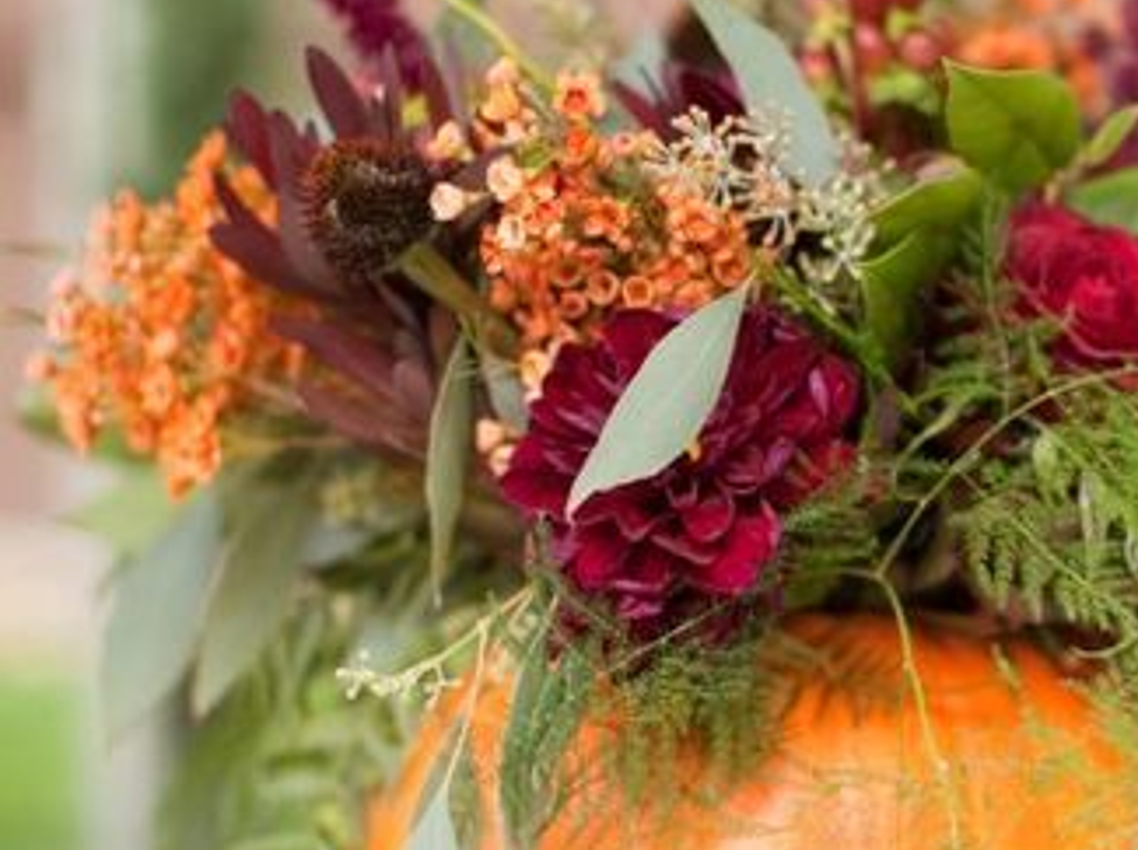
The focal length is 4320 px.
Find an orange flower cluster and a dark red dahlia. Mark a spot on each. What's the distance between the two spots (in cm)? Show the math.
Orange flower cluster: pixel (162, 327), depth ~ 117.5 cm
Dark red dahlia: pixel (702, 487), depth ~ 109.9 cm
Offset across the image ~ 15.6 cm
Depth offset = 117.5 - 109.9 = 7.6 cm
Total distance = sqrt(offset across the image**2 + depth offset**2) = sqrt(15.6**2 + 7.6**2) = 17.4 cm
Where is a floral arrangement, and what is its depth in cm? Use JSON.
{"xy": [803, 459], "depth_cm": 111.7}
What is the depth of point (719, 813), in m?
1.136
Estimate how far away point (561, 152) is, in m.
1.114
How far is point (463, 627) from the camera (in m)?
1.192
